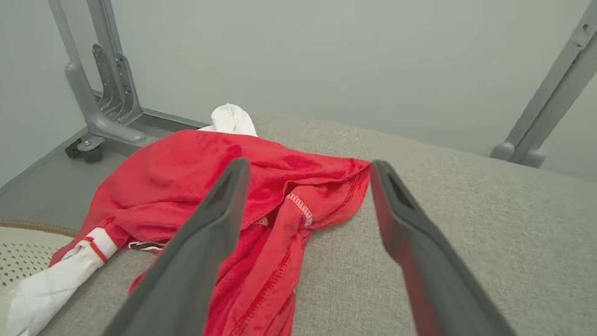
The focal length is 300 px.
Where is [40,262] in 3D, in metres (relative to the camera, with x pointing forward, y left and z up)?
(0.439, 0.383, -0.141)

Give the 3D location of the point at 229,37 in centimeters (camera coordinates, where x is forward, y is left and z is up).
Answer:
(67.3, 15.7, 29.8)

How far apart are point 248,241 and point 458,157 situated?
0.966ft

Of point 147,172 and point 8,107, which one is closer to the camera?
point 147,172

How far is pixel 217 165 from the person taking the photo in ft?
0.893

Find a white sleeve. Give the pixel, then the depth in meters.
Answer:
[48, 292], 0.210 meters

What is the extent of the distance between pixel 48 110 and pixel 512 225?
0.888 meters

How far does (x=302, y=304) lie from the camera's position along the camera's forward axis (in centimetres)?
22.2

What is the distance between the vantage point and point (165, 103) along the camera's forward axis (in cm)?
85.6

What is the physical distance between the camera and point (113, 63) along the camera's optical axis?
2.566ft

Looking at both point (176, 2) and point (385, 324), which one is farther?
point (176, 2)

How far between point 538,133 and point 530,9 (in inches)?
10.65

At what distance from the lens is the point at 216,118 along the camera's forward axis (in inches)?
14.22

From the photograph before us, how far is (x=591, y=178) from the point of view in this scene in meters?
0.657

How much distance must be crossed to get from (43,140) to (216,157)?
65.0 cm

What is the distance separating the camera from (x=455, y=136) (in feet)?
2.237

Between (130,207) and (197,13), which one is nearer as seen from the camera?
(130,207)

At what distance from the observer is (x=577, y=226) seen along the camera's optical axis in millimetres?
301
